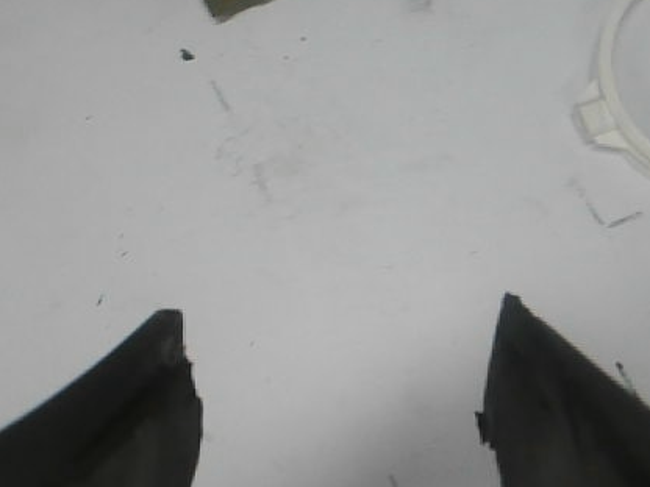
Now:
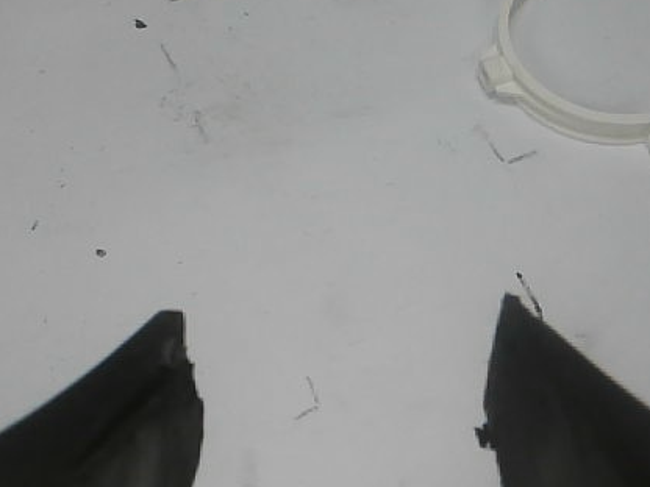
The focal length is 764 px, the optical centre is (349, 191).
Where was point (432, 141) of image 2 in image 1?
[519, 200]
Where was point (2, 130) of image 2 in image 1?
[50, 193]
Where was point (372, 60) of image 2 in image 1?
[449, 95]
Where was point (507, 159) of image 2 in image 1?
[606, 223]
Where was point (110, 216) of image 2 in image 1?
[172, 294]
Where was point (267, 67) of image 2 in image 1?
[330, 108]
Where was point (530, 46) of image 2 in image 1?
[636, 72]
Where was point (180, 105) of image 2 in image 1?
[236, 158]
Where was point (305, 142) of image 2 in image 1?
[376, 203]
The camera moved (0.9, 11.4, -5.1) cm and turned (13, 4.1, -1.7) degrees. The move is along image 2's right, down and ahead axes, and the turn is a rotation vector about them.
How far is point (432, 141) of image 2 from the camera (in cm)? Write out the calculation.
Same point in image 1: (519, 200)
Lens distortion: small
Corrected for the turn = (519, 200) rotated by (-13, -4.1, 1.7) degrees = (463, 380)
Parallax in y = 380 - 141 = 239 px
Pixels from centre = 380 - 191 = 189 px
Depth = (focal length · move down - pixels from centre · move ahead) / parallax = (764 · 11.4 - 189 · (-5.1)) / 239 = (8709.6 - (-963.9)) / 239 = 9673.5 / 239 = 40.5 cm
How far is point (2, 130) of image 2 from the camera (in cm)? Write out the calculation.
Same point in image 1: (50, 193)
Lens distortion: small
Corrected for the turn = (50, 193) rotated by (-13, -4.1, 1.7) degrees = (-27, 362)
Parallax in y = 362 - 130 = 232 px
Pixels from centre = 362 - 191 = 171 px
Depth = (focal length · move down - pixels from centre · move ahead) / parallax = (764 · 11.4 - 171 · (-5.1)) / 232 = (8709.6 - (-872.1)) / 232 = 9581.7 / 232 = 41.3 cm
